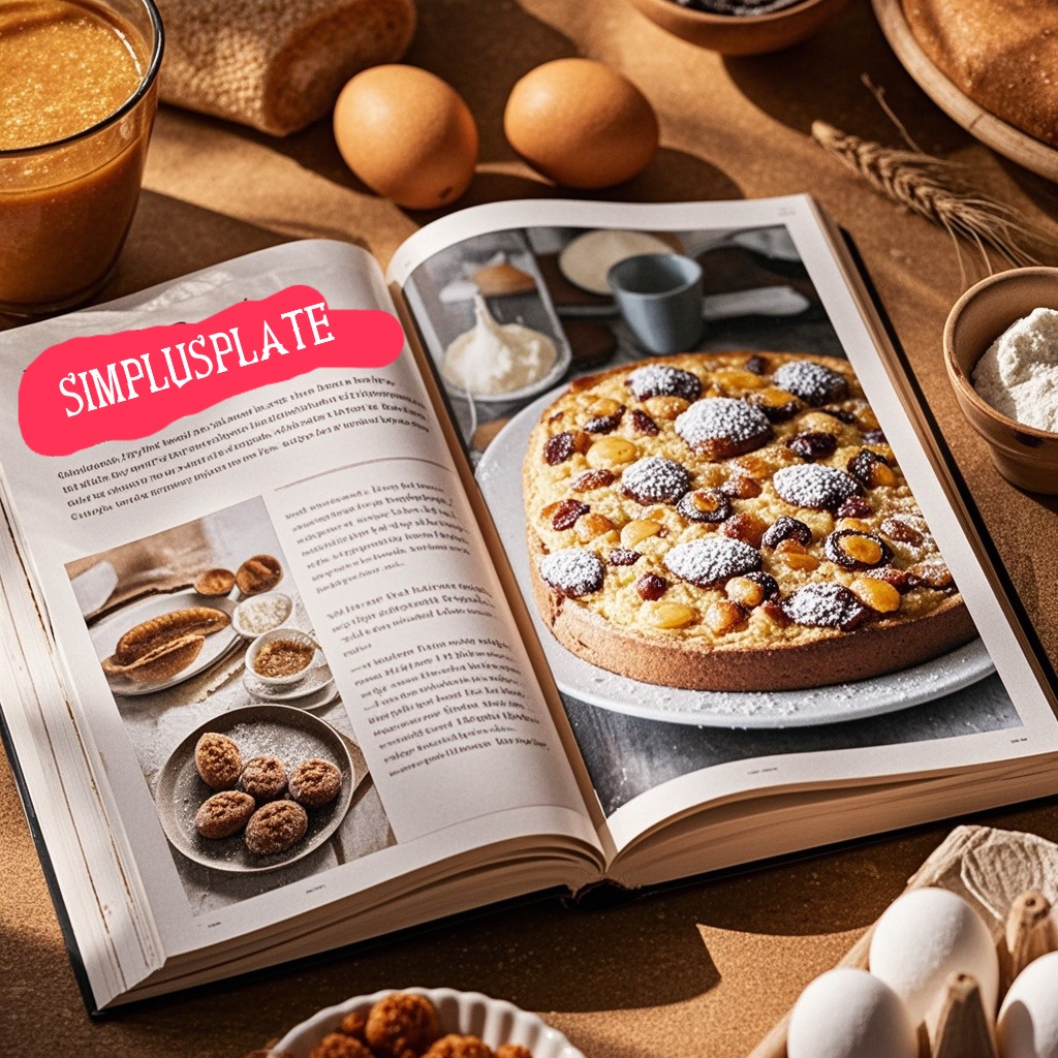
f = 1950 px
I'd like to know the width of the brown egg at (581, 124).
2.0 in
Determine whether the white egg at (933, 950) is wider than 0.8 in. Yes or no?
Yes
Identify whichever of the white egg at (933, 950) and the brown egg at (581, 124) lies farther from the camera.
The brown egg
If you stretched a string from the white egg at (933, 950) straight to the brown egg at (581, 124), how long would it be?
14.2 in
